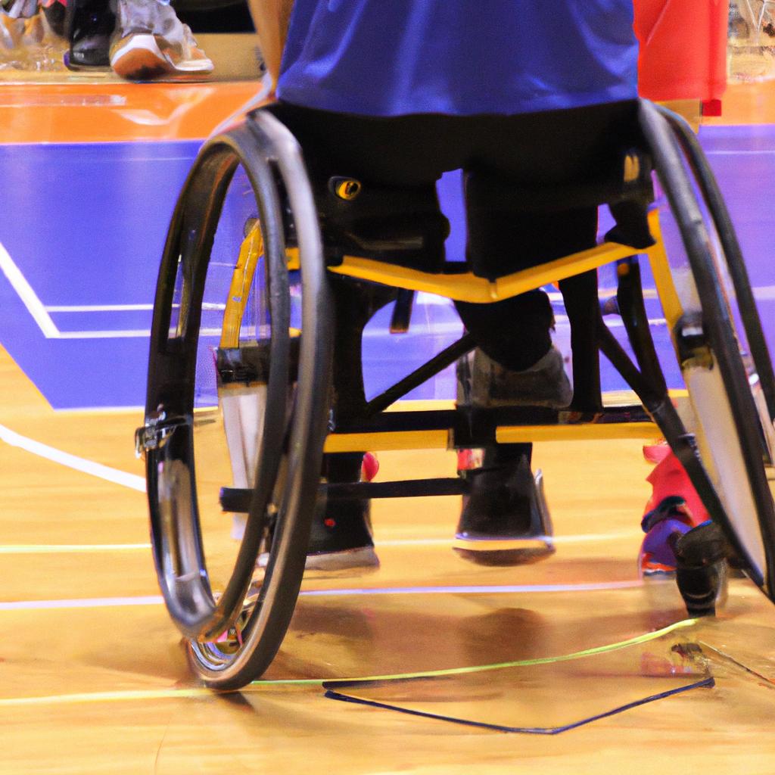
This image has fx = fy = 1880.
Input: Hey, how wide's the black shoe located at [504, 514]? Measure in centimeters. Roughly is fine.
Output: 11
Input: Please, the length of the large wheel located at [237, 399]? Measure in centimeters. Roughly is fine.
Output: 61
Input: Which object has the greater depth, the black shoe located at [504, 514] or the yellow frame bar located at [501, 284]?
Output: black shoe
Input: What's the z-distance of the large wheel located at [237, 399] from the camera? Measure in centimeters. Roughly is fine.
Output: 200
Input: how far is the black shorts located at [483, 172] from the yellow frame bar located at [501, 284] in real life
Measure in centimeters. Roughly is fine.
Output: 12
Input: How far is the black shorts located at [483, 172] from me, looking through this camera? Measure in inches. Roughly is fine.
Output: 76
